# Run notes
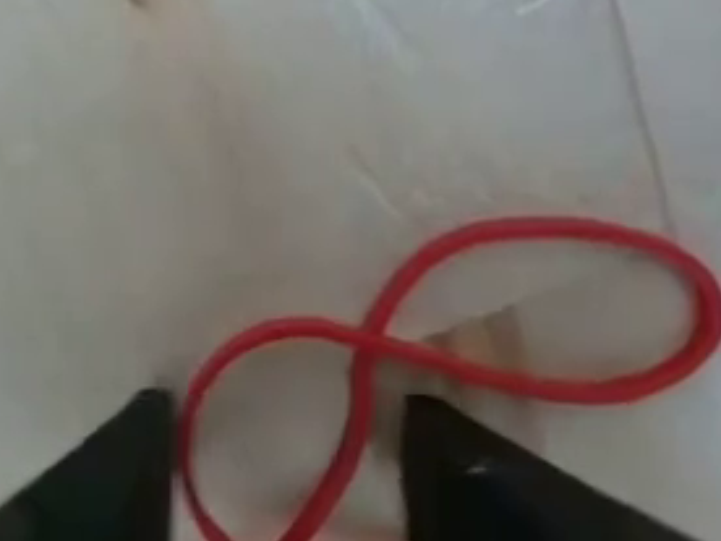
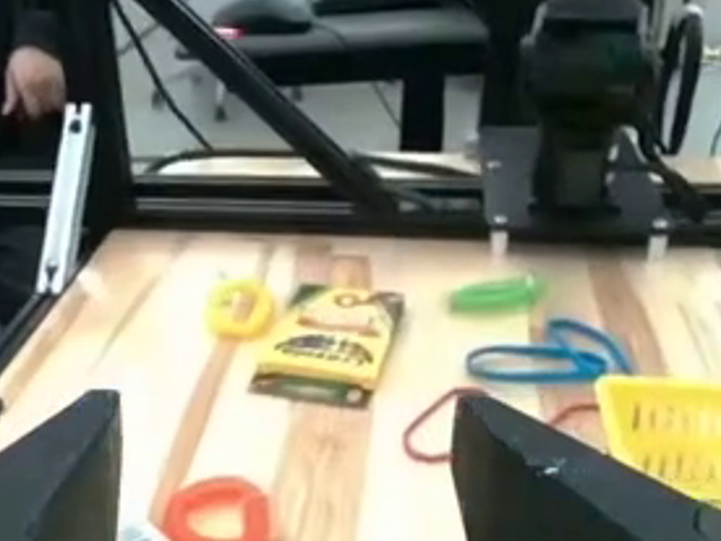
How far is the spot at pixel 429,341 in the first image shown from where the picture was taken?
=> Looks like 10.1 centimeters.
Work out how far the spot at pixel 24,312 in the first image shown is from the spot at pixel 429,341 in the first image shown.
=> That's roughly 4.6 centimeters.
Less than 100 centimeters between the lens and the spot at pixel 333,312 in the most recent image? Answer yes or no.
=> yes
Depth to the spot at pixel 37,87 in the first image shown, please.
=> It's 8.5 centimeters away.
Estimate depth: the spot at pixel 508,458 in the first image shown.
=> It's roughly 8.9 centimeters from the lens.
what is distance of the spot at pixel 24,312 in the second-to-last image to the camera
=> It's 9.1 centimeters away.
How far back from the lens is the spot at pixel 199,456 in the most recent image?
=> 44.2 centimeters.
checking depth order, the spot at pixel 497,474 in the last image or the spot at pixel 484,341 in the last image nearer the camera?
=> The spot at pixel 497,474 in the last image, it seems.
